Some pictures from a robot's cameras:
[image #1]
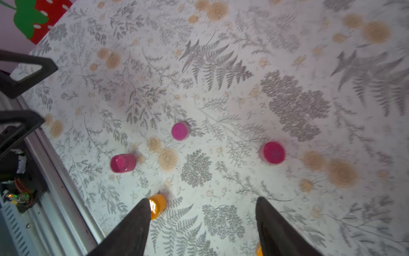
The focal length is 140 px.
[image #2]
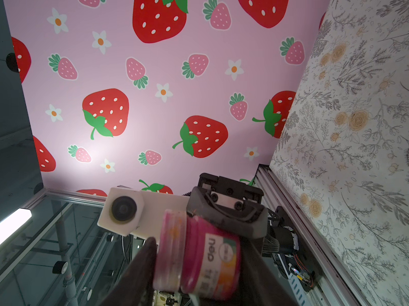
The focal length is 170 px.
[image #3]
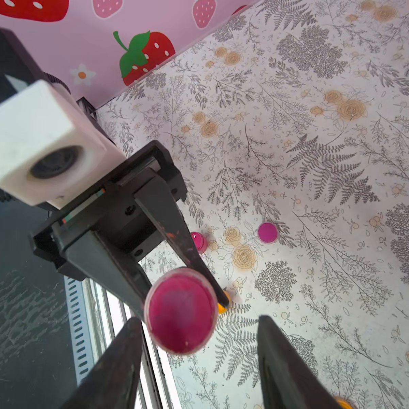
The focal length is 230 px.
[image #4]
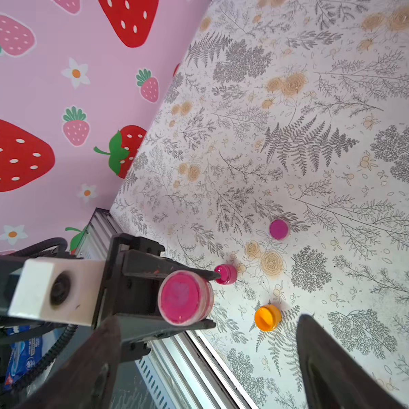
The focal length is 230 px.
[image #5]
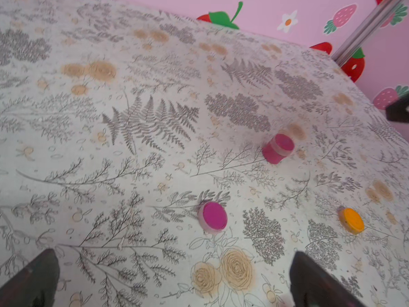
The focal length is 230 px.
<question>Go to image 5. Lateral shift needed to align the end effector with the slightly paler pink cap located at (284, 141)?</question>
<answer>About 149 millimetres right, I think.</answer>
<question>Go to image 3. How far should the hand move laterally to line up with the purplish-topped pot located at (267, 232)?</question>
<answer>It comes to 112 millimetres right.</answer>
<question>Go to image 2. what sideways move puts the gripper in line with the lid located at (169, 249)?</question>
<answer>Roughly 12 millimetres left for the lid located at (169, 249).</answer>
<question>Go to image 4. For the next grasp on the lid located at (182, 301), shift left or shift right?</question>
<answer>Left, no doubt.</answer>
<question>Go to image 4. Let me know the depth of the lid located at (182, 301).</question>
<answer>150 millimetres or so.</answer>
